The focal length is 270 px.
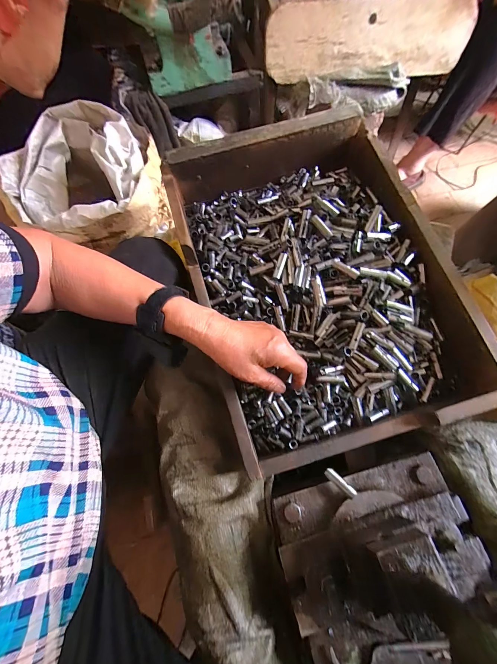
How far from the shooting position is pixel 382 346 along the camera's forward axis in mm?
359

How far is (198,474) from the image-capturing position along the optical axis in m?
0.36

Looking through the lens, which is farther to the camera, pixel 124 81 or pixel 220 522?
pixel 124 81

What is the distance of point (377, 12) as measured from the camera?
71.0cm

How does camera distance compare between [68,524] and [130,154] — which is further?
[130,154]

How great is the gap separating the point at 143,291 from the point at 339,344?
0.864 feet

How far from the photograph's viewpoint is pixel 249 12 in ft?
4.20

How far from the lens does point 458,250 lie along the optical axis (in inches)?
31.17

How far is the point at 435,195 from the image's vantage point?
1141 millimetres

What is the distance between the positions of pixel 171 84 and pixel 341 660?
1136 millimetres

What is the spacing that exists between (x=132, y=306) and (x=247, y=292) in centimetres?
16.1

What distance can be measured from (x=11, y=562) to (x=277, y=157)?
22.39 inches

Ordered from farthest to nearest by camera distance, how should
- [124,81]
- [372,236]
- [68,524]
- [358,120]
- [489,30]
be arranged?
1. [489,30]
2. [124,81]
3. [358,120]
4. [372,236]
5. [68,524]

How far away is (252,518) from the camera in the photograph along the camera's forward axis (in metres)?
0.34

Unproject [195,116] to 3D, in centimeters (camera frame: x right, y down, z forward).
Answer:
(-17.4, -70.1, 87.5)

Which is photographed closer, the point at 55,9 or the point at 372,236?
the point at 372,236

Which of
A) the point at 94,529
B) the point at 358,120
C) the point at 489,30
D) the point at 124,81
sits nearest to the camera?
the point at 94,529

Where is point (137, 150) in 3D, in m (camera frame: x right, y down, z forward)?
(-0.258, -0.419, 0.622)

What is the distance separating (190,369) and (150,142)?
59.4cm

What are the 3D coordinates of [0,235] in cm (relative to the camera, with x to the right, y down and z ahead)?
(-22.8, -8.9, 24.7)

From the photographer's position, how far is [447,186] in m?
1.17

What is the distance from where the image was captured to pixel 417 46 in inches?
29.91

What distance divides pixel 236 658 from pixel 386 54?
1305 mm
